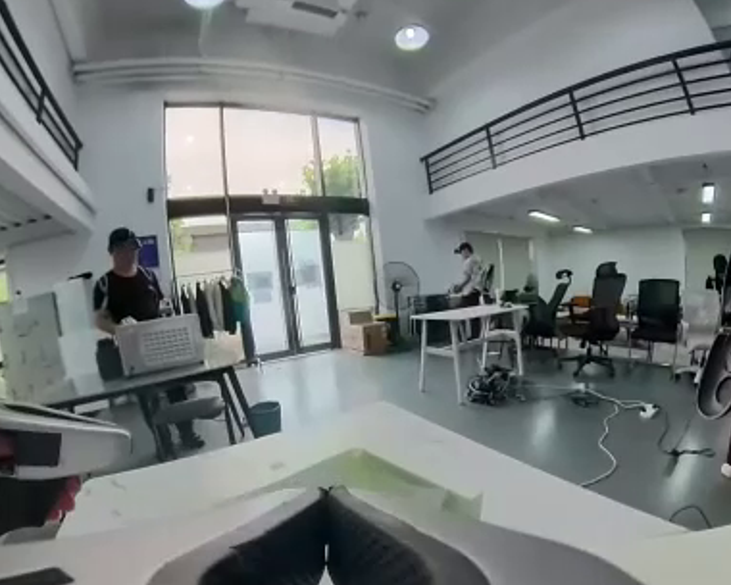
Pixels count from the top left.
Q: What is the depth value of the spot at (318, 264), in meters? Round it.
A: about 5.60 m
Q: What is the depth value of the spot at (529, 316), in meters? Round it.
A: about 4.01 m
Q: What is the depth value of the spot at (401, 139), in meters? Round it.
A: about 6.35 m
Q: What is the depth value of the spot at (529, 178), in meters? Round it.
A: about 4.60 m
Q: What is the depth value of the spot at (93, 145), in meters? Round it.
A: about 3.24 m
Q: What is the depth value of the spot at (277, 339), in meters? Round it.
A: about 5.06 m
